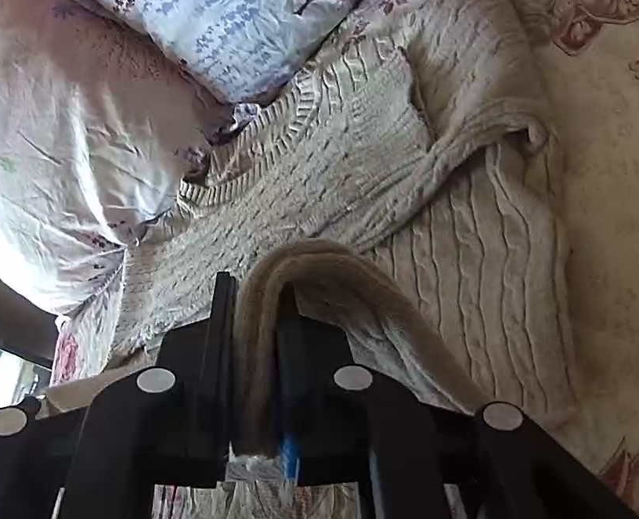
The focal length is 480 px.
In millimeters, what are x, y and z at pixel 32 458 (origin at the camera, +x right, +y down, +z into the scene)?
(-44, 35, 64)

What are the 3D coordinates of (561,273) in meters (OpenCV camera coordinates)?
(0.089, 0.009, 0.164)

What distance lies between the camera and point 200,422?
0.252ft

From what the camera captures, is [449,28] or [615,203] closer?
[615,203]

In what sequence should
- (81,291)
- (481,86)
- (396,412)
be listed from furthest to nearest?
(81,291) → (481,86) → (396,412)

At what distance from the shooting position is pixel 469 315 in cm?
19.8

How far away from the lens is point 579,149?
18.5 cm

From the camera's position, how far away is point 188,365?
3.49 inches

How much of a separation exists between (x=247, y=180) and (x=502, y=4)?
0.884 feet

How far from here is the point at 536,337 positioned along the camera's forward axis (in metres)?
0.167

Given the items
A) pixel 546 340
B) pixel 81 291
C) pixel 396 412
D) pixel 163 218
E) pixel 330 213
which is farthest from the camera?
pixel 81 291

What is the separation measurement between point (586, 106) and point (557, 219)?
0.061 m

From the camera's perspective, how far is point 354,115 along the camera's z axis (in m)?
0.298

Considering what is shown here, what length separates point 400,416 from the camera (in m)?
0.076

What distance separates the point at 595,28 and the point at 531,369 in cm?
16.2

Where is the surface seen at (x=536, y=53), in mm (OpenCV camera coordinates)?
(117, -100, 219)

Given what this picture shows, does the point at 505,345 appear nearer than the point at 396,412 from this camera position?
No

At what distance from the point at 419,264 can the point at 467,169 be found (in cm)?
5.1

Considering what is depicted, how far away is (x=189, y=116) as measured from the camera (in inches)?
18.03

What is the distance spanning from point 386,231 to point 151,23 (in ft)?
0.990

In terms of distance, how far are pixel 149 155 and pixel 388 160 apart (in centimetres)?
29.8

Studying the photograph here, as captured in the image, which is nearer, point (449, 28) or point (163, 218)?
point (449, 28)

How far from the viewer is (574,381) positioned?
0.151 meters
